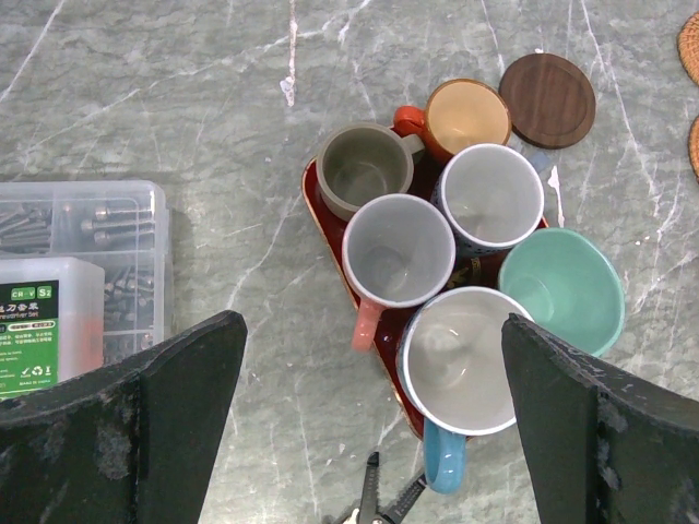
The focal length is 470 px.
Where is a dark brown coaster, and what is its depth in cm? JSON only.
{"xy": [546, 90], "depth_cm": 41.5}
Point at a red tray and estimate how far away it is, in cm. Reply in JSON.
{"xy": [473, 272], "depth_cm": 37.6}
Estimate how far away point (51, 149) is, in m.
0.353
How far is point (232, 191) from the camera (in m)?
0.367
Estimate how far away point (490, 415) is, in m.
0.274
